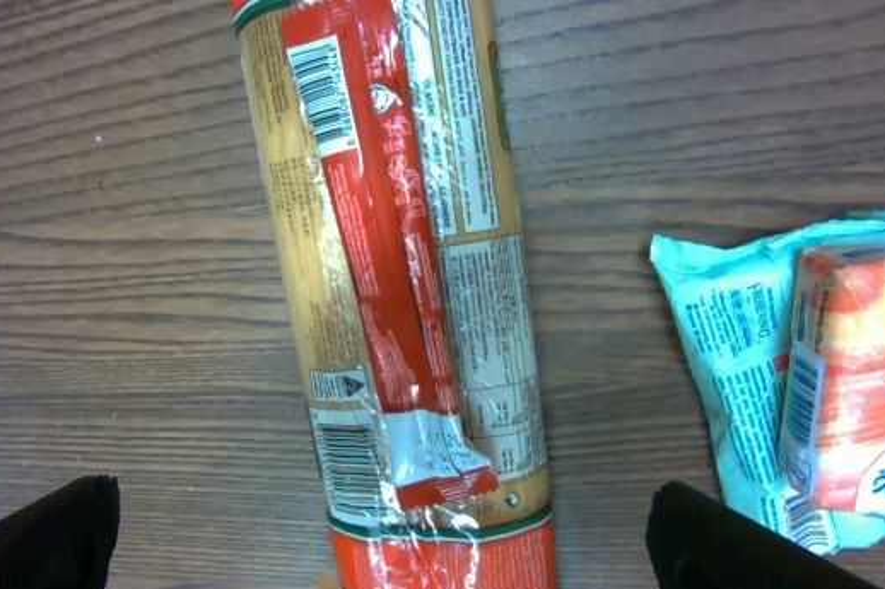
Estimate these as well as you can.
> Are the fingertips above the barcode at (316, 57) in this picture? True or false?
False.
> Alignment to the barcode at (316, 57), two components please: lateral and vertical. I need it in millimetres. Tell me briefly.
Move the gripper 21mm to the left and 70mm up.
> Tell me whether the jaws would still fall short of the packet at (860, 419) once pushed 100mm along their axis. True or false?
false
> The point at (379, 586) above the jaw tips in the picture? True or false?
False.
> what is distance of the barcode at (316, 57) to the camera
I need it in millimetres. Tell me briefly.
Close to 161mm.
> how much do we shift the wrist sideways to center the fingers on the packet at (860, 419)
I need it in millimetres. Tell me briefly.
Best guess: 129mm to the right.
